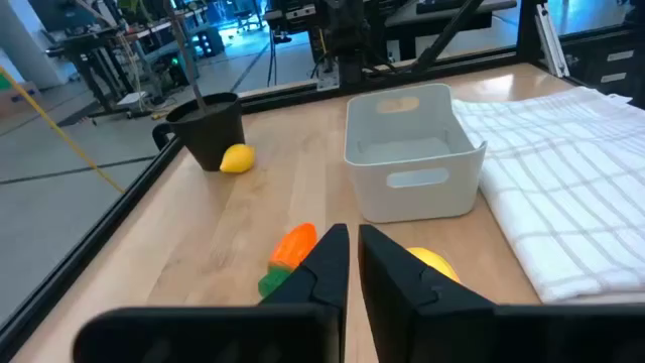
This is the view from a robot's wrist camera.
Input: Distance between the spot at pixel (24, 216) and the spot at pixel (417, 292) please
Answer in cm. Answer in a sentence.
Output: The segment joining the spot at pixel (24, 216) and the spot at pixel (417, 292) has a length of 324.7 cm.
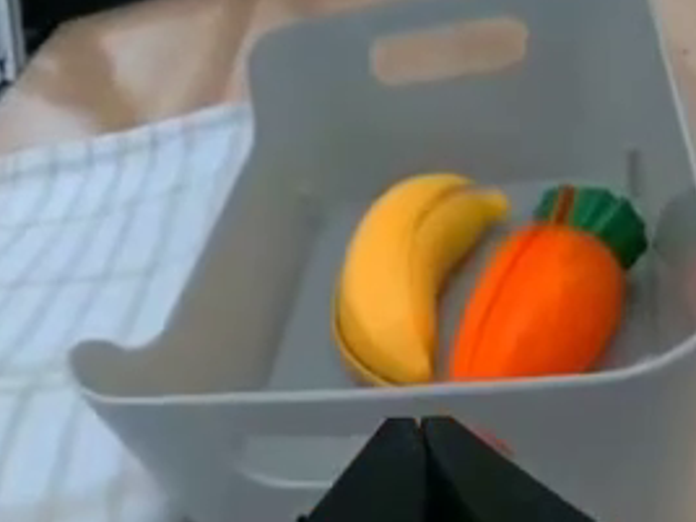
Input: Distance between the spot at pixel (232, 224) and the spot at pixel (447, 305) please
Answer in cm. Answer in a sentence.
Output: The segment joining the spot at pixel (232, 224) and the spot at pixel (447, 305) has a length of 7.5 cm.
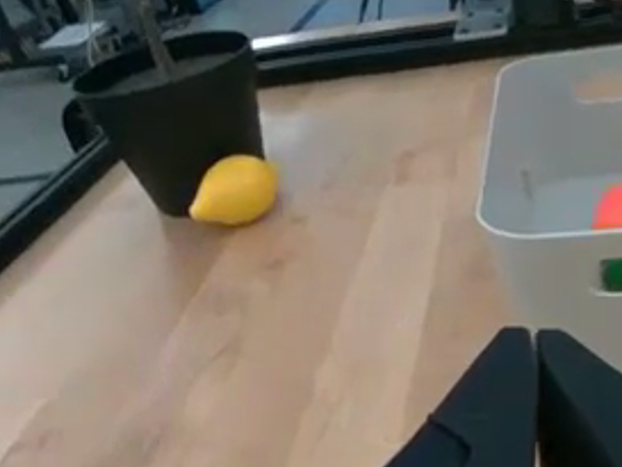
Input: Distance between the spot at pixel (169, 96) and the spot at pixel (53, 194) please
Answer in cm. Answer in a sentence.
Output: The segment joining the spot at pixel (169, 96) and the spot at pixel (53, 194) has a length of 17.7 cm.
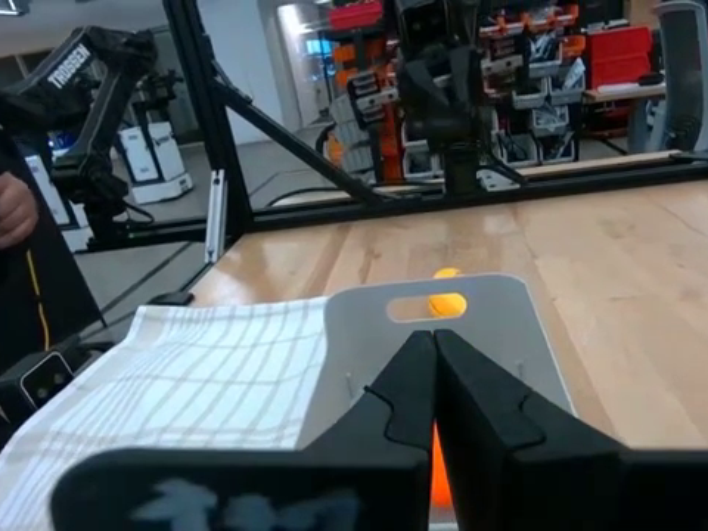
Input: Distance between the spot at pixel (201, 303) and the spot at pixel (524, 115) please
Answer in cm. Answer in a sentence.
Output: The segment joining the spot at pixel (201, 303) and the spot at pixel (524, 115) has a length of 199.3 cm.
